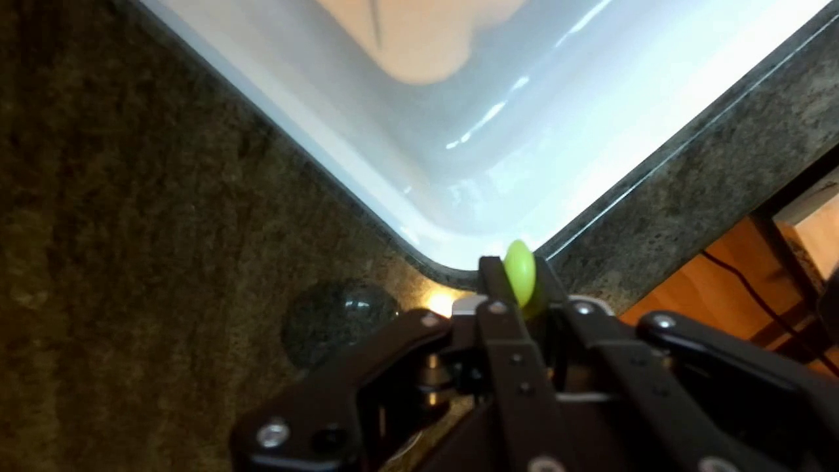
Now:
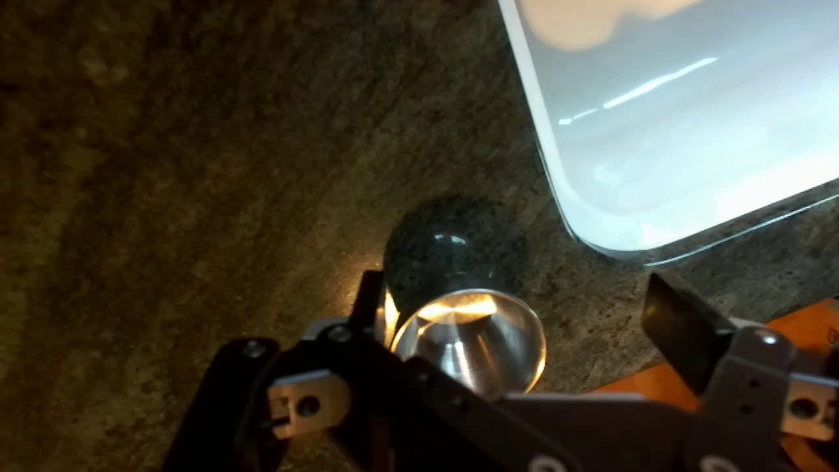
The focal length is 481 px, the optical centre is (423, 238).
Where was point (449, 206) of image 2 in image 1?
[325, 294]
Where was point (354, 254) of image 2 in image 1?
[271, 353]
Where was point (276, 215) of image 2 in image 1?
[198, 347]
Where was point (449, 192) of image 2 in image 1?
[320, 284]
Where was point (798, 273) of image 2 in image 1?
[667, 232]
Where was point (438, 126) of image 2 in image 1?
[284, 241]
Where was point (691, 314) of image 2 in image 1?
on the gripper
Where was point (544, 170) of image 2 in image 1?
[390, 237]
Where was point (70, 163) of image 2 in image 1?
[40, 365]
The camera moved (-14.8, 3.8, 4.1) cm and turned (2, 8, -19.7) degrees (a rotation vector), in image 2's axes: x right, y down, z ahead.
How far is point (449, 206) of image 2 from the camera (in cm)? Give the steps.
Same point in image 1: (325, 294)
Lens distortion: small
Corrected for the turn = (325, 294) rotated by (-2, -8, 19.7) degrees = (236, 264)
Shift in x = 236 - 449 = -213 px
Pixels from centre = 236 - 423 = -187 px
Depth = (focal length * move right - pixels from centre * move ahead) / shift = (481 * (-14.8) - (-187) * 4.1) / (-213) = (-7118.8 - (-766.7)) / (-213) = -6352.1 / (-213) = 29.8 cm
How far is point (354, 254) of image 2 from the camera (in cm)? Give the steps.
Same point in image 1: (271, 353)
Lens distortion: small
Corrected for the turn = (271, 353) rotated by (-2, -8, 19.7) degrees = (157, 304)
Shift in x = 157 - 354 = -197 px
Pixels from centre = 157 - 423 = -266 px
Depth = (focal length * move right - pixels from centre * move ahead) / shift = (481 * (-14.8) - (-266) * 4.1) / (-197) = (-7118.8 - (-1090.6)) / (-197) = -6028.2 / (-197) = 30.6 cm
